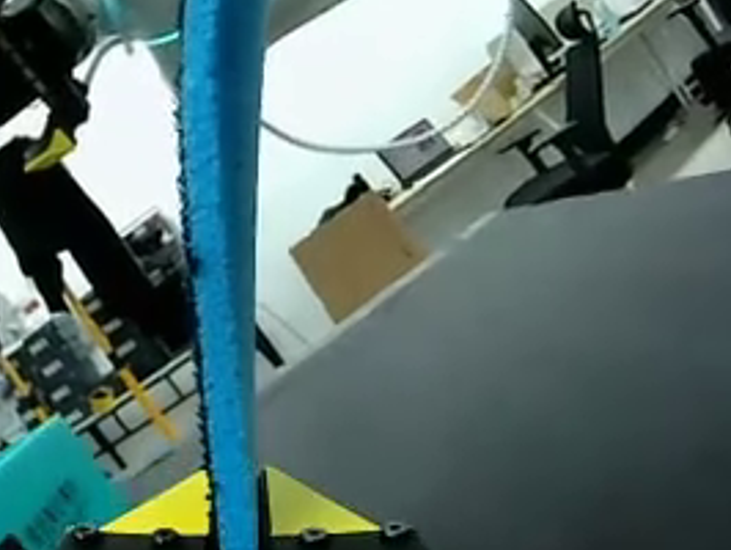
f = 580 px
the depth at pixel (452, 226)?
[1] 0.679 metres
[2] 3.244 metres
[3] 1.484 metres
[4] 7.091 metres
2
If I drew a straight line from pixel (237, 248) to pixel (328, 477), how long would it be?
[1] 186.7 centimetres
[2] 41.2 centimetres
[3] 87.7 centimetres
2
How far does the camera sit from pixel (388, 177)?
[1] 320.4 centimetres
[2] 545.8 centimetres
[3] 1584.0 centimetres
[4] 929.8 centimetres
1
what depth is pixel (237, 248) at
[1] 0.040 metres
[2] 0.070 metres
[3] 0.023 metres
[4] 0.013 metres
2
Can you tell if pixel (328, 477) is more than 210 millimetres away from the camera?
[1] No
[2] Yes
2
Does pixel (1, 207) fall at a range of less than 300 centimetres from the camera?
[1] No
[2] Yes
2
